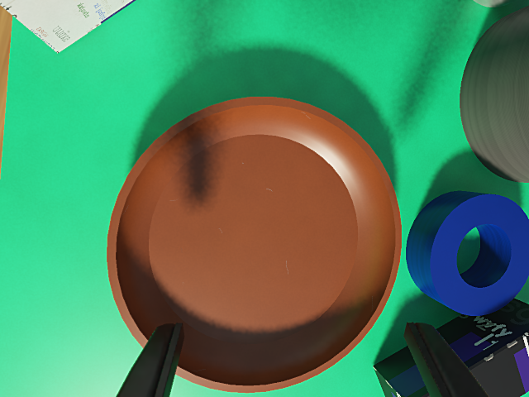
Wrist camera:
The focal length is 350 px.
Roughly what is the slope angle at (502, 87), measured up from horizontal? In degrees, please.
90 degrees

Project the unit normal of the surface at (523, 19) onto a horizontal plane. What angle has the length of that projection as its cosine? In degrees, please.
0 degrees

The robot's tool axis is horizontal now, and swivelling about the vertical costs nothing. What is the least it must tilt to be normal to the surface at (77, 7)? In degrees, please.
0 degrees

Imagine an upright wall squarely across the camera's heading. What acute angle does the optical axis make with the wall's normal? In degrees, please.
76 degrees

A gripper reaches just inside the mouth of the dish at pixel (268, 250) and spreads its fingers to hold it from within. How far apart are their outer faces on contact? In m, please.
0.118 m

